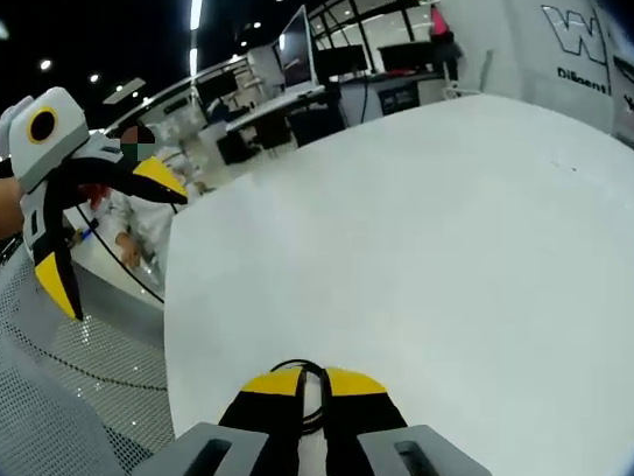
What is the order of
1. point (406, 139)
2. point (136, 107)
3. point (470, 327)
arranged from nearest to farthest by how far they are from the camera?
point (470, 327) → point (406, 139) → point (136, 107)

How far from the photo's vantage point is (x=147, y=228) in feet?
2.904

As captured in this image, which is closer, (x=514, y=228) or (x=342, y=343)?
(x=342, y=343)

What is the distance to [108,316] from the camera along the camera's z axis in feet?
0.602

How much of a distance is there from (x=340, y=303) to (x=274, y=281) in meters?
0.069

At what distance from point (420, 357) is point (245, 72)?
4.499 meters

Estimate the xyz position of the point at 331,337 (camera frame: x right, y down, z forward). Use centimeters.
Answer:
(1.0, 6.9, 16.1)

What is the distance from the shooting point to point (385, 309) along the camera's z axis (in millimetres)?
167

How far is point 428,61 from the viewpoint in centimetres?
170.1

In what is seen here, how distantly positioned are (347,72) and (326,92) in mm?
1871

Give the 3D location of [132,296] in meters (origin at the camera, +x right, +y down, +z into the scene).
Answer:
(-0.211, 0.066, 0.219)

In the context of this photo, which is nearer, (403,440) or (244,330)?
(403,440)

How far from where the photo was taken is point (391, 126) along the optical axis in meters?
0.502

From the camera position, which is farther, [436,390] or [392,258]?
[392,258]

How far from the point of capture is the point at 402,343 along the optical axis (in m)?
0.143

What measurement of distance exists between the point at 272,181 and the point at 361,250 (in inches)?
9.81

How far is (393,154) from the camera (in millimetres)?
373

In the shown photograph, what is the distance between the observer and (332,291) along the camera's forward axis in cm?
19.5

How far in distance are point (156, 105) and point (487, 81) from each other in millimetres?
4383

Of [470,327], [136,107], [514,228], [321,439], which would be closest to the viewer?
[321,439]

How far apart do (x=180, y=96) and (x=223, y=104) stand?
1.270 meters

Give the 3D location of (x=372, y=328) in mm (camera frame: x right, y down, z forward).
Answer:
(38, 62, 158)

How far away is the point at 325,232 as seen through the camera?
10.13 inches
